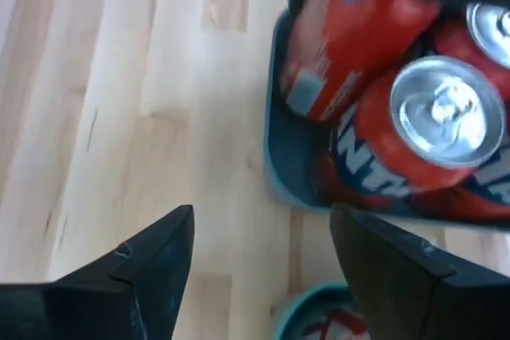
> How wide should I open the fingers to get around the silver can @ column 447, row 108?
53 mm
> 130 mm: is the red soda can @ column 419, row 130 wider than that?
No
> Work out how far the silver can @ column 447, row 108 is from the camera's viewpoint.
138 mm
> Please tell me the depth of the red soda can @ column 419, row 130 as seen from the camera.
135 mm
